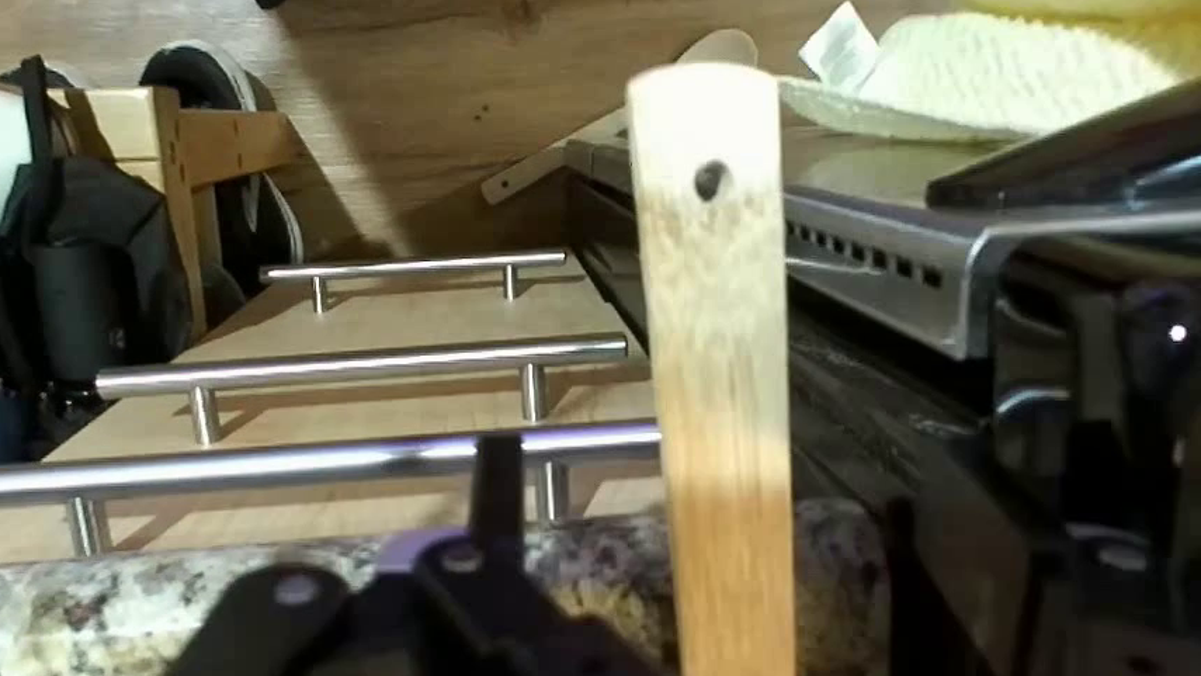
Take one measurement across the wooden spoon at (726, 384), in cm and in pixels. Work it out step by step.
Real size ≈ 2.4 cm
Edge pixels: (655, 389), (788, 381)
Apparent size = √((788 - 655)² + (389 - 381)²) = 133 px
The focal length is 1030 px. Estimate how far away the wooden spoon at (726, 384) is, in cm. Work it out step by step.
Depth = focal length × real size / apparent size = 1030 × 2.4 / 133 = 18.6 cm
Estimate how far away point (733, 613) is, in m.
0.196
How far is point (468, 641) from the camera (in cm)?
10.4
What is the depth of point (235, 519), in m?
0.277
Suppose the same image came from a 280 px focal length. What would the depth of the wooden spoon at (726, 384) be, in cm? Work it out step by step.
Depth = focal length × real size / apparent size = 280 × 2.4 / 133 = 5.1 cm
